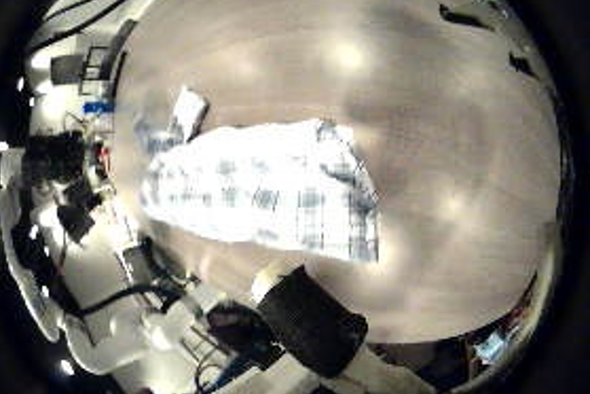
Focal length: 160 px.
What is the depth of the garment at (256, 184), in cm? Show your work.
Actual size ≈ 17.0 cm
Opposite edges: (256, 126), (257, 243)
Size in pixels = √((257 − 256)² + (243 − 126)²) = 117 px
Distance from the camera = focal length × actual size ÷ size in pixels = 160 × 17.0 ÷ 117 = 23.2 cm
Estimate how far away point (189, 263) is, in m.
0.43
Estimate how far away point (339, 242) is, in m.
0.17
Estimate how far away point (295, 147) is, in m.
0.18
